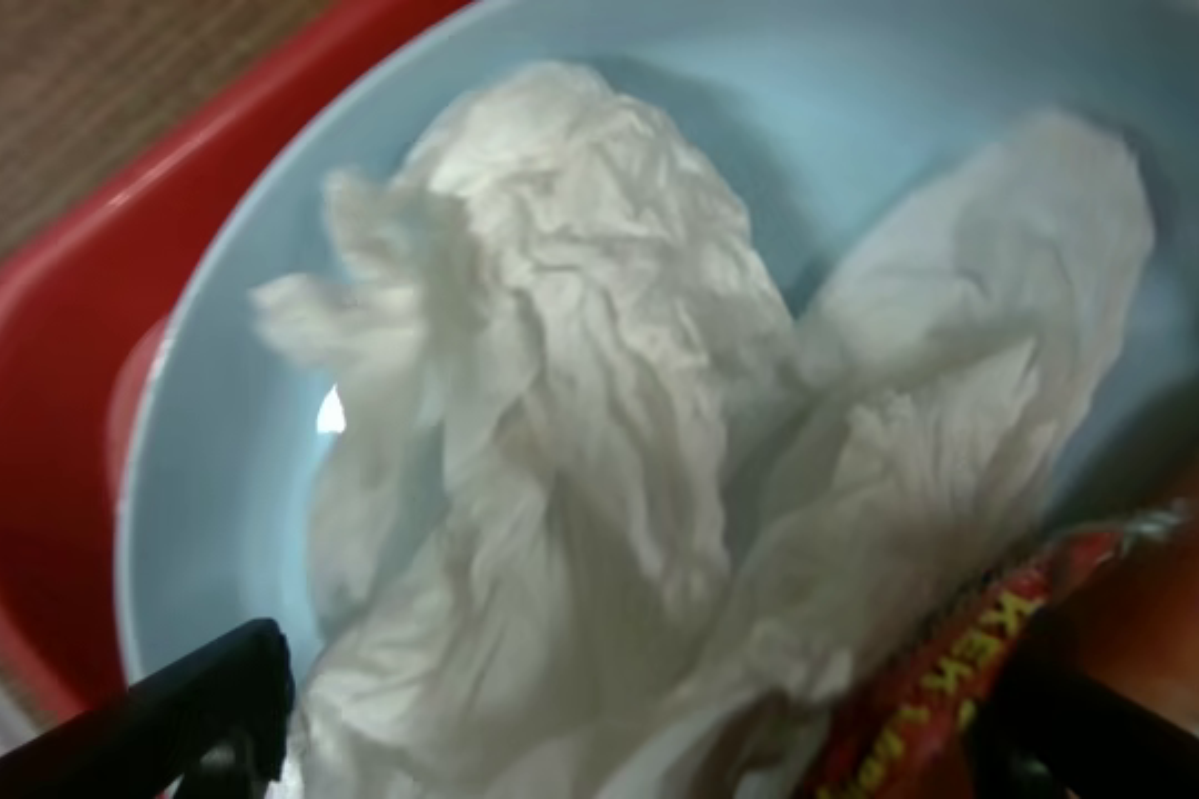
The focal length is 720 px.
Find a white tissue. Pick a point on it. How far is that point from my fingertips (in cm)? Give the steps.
Where the fingertips would meet: at (621, 657), depth ~ 9.5 cm
White tissue: at (553, 322), depth ~ 8.4 cm
Forward = object depth - fingertip depth = 8.4 - 9.5 = -1.1 cm
Right of the fingertips ~ -0.8 cm
Down from the fingertips ~ -4.3 cm
Straight-line distance = sqrt(forward**2 + right**2 + down**2) = sqrt((-1.1)**2 + (-0.8)**2 + (-4.3)**2) = 4.5 cm
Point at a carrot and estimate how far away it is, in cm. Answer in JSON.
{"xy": [1186, 618], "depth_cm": 9.1}
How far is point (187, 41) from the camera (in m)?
0.10
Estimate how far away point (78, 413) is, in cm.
11.4
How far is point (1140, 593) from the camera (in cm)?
9.2
